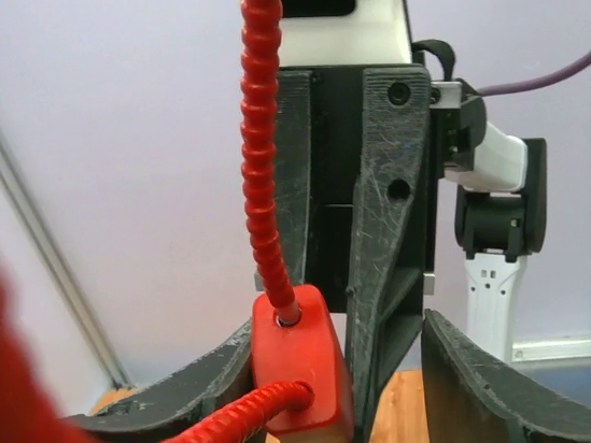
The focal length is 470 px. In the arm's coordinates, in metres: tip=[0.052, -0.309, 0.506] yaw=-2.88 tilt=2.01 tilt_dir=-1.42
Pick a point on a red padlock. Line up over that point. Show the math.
Red padlock: at (298, 355)
Going straight down, the gripper lands at: (351, 316)
Offset right in the picture ≈ -0.008 m
Offset up in the picture ≈ -0.042 m
Picture right, in the arm's axes = (cos(yaw), sin(yaw)) = (cos(-2.88), sin(-2.88)) = (-0.966, -0.259)
Picture up, in the arm's axes = (-sin(yaw), cos(yaw)) = (0.259, -0.966)
Move = offset right × picture right + offset up × picture up = -0.008 × (-0.966, -0.259) + (-0.042) × (0.259, -0.966) = (-0.003, 0.043) m
New position = tip + move = (0.052, -0.309) + (-0.003, 0.043) = (0.049, -0.266) m
Length of the move = √((-0.003)² + 0.043²) = 0.043 m
Lined up before moving (within 0.02 m)? 0.043 ≥ 0.02, so no
